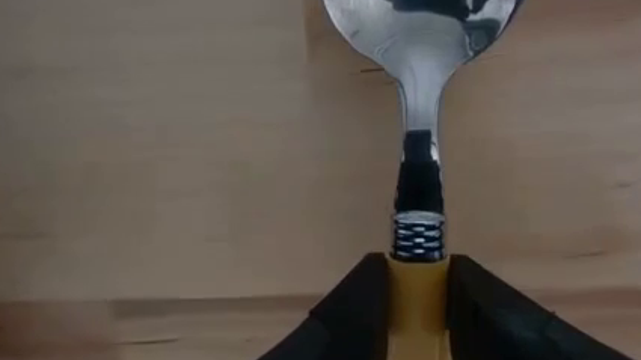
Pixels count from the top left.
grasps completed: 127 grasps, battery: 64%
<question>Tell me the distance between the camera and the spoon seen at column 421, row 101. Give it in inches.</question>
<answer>3.8 in.</answer>
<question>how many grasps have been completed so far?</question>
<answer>127 grasps have been completed so far.</answer>
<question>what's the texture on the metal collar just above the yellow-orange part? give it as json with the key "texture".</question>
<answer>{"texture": "ridged rings"}</answer>
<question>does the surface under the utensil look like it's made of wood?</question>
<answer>yes, it looks like wood.</answer>
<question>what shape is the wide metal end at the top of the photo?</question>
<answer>it's rounded, like a shallow bowl.</answer>
